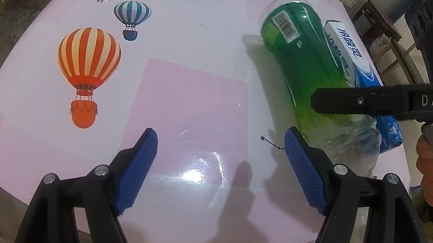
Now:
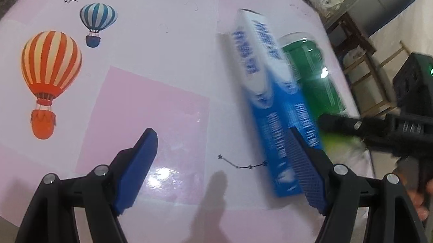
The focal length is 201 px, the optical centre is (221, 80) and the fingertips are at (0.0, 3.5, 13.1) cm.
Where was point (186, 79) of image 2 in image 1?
[224, 66]
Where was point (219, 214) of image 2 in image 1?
[262, 195]
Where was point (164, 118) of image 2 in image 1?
[206, 103]
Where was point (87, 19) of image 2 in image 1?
[122, 15]
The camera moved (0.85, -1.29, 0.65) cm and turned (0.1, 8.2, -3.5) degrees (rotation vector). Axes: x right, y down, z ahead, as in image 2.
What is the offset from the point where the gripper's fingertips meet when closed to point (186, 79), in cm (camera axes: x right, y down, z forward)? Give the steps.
In image 1: (224, 66)
Lens distortion: small
Without the rotation = (224, 66) rotated by (-0.1, -8.2, 3.5) degrees = (196, 66)
Parallax in y = 66 − 79 = -13 px
Pixels from centre = 66 − 80 = -14 px
Depth = (focal length × move down − pixels from centre × move ahead) / parallax = (201 × (-1.29) − (-14) × 0.65) / (-13) = (-259.29 − (-9.1)) / (-13) = -250.19 / (-13) = 19.2 cm
Right of the camera = (x − centre x) × depth / focal length = (186 − 221) × 19.2 / 201 = -3.3 cm
Down from the camera = (y − centre y) × depth / focal length = (79 − 80) × 19.2 / 201 = -0.1 cm
Offset = (right, down, depth) − fingertips = (-3.3, -0.1, 19.2) − (0.0, 3.5, 13.1) = (-3.3, -3.6, 6.1) cm
Is that point where the fingertips would close? no
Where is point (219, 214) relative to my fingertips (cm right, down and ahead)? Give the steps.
In image 1: (262, 195)
Lens distortion: too large to triangulate
Depth by eye ≈ 12.9 cm
Right of the camera ≈ -0.2 cm
Down from the camera ≈ 10.3 cm
Offset = (right, down, depth) − fingertips = (-0.2, 10.3, 12.9) − (0.0, 3.5, 13.1) = (-0.2, 6.8, -0.2) cm
Is that point where the fingertips would close? no
